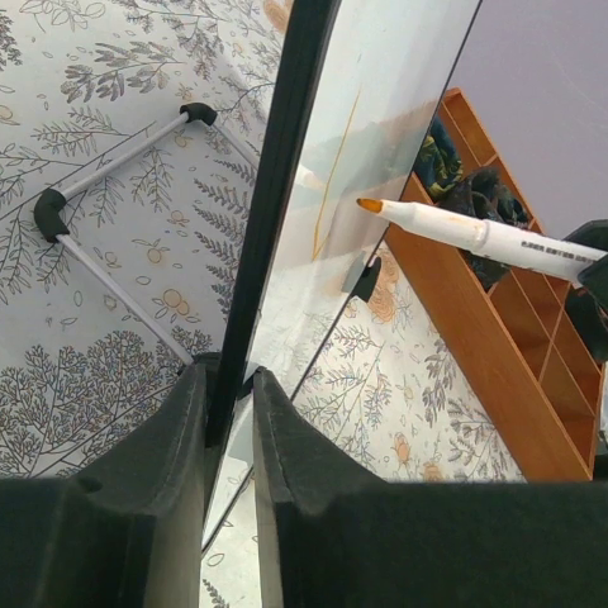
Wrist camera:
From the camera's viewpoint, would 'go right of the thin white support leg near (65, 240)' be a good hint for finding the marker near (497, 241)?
yes

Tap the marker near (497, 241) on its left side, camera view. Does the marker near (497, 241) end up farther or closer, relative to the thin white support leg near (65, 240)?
farther

